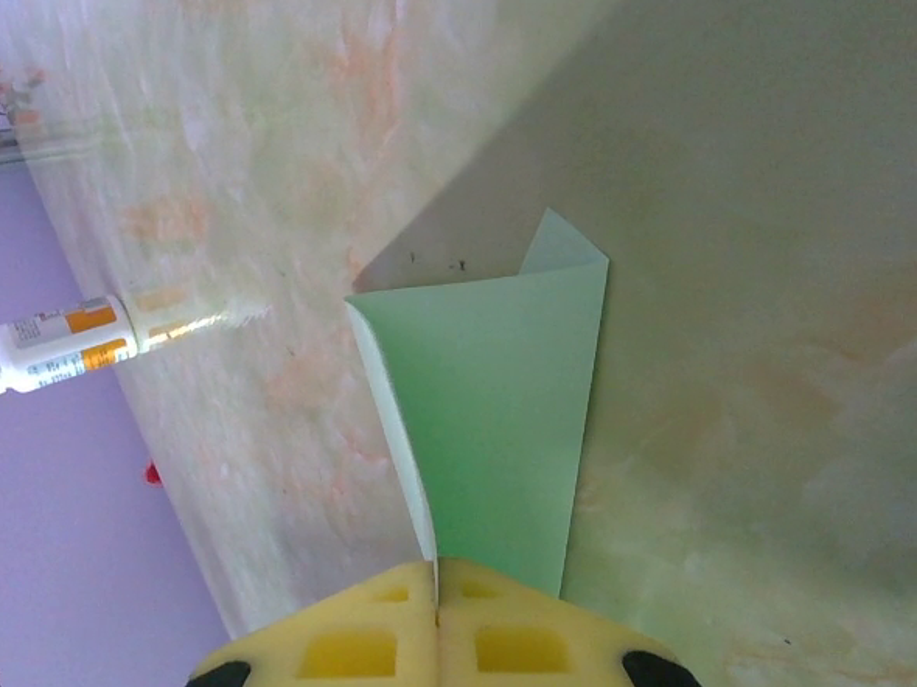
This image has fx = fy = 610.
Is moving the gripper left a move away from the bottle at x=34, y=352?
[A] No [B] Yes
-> A
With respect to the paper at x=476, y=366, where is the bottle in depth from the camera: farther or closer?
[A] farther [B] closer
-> A
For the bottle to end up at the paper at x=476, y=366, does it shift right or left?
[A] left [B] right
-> B
